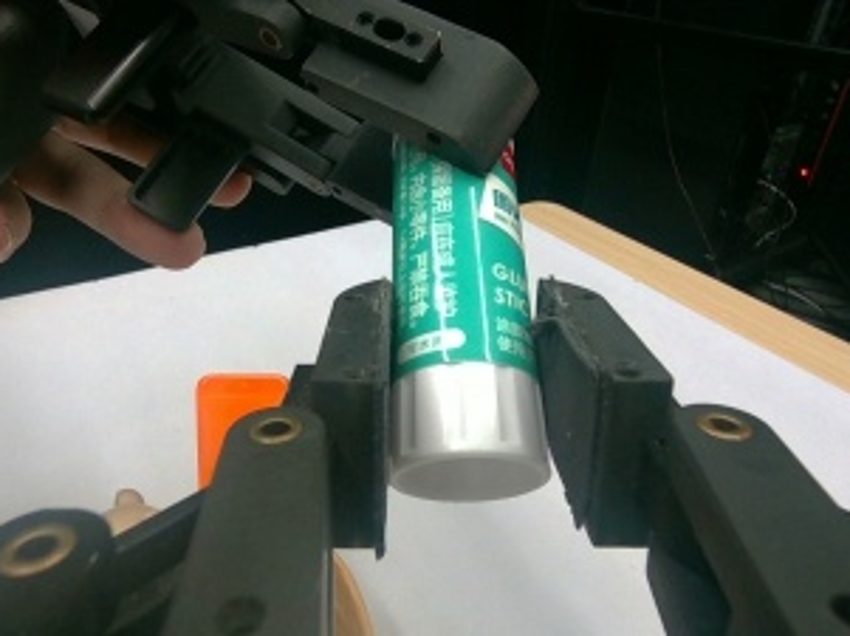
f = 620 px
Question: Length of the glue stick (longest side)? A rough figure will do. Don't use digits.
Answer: five centimetres

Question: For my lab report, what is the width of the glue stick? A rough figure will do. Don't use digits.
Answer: two centimetres

